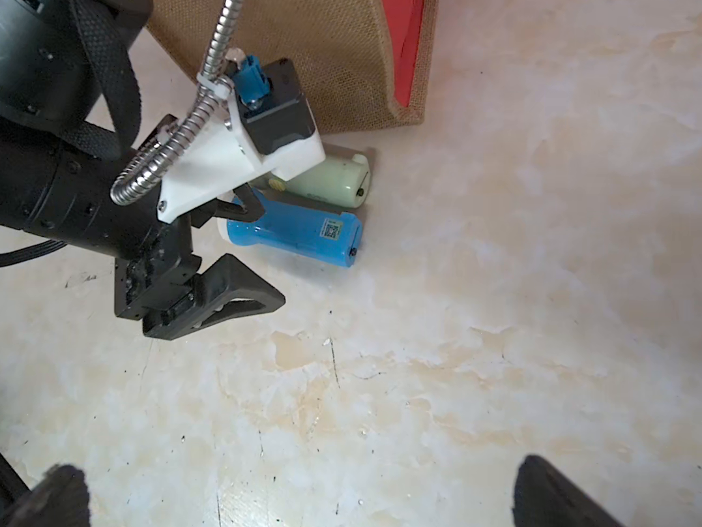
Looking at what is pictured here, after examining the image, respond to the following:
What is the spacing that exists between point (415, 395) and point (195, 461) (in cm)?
18.4

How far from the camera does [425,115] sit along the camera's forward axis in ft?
1.223

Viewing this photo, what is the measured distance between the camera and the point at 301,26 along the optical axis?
0.300 meters

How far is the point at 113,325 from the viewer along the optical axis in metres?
0.420

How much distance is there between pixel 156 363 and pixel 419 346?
23.8 cm

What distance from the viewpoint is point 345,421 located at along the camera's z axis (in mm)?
322

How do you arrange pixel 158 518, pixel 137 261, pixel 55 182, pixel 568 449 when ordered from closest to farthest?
pixel 55 182, pixel 137 261, pixel 568 449, pixel 158 518

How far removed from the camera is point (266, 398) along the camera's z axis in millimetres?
346

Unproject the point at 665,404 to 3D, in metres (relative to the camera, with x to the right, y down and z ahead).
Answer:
(0.172, 0.072, 0.271)

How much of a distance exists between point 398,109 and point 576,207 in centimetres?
14.5

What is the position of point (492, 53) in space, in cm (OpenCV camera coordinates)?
(11.4, -16.3, 36.9)

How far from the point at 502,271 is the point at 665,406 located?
10.9 cm

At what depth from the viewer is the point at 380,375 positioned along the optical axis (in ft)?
1.060

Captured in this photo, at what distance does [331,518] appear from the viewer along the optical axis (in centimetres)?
30.6

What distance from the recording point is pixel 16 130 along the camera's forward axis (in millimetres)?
176

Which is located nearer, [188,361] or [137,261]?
[137,261]

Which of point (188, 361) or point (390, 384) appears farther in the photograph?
point (188, 361)

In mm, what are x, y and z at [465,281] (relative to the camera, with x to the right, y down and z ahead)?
(78, 11, 324)

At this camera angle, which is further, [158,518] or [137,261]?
[158,518]

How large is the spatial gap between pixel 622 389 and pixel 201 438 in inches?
11.64

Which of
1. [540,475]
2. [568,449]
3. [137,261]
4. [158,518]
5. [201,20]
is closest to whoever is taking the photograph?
[540,475]

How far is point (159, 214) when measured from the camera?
0.224 m

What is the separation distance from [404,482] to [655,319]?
17.7 cm
